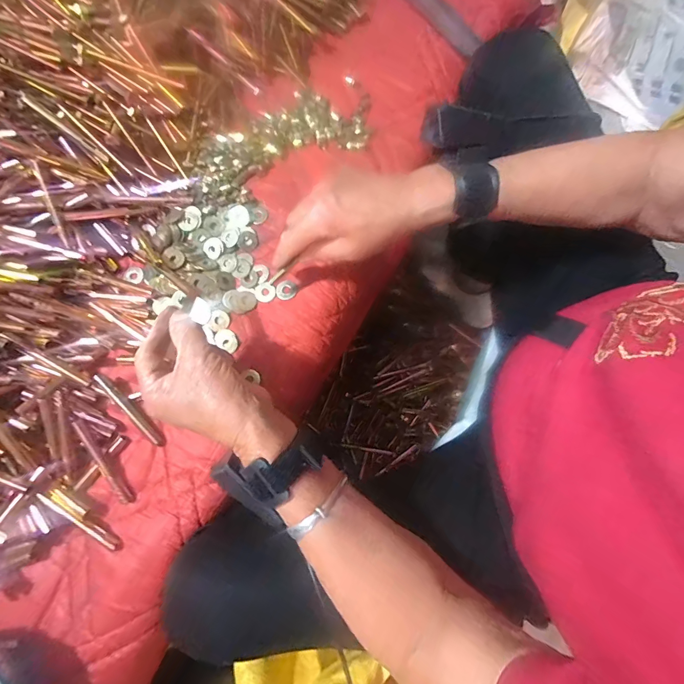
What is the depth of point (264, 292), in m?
0.400
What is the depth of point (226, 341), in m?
0.389
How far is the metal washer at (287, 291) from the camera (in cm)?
40.2
